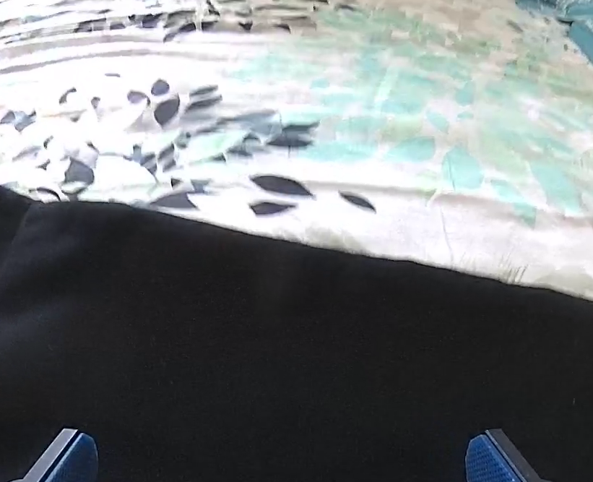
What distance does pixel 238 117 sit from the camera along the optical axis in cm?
33.0

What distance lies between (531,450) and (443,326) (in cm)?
6.3

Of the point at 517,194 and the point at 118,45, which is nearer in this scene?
the point at 517,194

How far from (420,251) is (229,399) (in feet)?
0.418

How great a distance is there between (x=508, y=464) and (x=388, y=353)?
84 mm

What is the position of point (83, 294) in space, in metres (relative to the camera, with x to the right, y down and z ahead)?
(-0.093, 0.021, 0.179)

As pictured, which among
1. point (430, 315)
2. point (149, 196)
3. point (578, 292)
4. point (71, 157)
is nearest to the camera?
point (430, 315)

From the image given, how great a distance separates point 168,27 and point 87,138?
0.888 ft

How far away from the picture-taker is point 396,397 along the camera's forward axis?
15.4 cm

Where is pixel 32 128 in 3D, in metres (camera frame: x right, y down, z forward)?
(-0.219, -0.103, 0.319)

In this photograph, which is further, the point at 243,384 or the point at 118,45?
the point at 118,45

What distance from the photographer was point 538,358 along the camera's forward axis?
0.546 feet

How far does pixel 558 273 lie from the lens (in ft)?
0.714

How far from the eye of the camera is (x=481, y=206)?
10.24 inches

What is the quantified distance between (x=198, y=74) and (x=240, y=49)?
0.254 feet

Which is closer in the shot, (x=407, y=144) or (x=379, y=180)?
(x=379, y=180)

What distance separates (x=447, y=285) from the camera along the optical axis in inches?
7.55

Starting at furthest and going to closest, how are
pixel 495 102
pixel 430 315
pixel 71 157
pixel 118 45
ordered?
pixel 118 45 > pixel 495 102 > pixel 71 157 > pixel 430 315

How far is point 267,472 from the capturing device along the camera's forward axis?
0.435 feet

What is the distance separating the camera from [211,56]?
1.396 feet

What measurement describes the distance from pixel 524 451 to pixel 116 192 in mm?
251

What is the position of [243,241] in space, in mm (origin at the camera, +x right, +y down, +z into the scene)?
(-24, 0, 202)

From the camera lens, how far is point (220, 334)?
0.169m
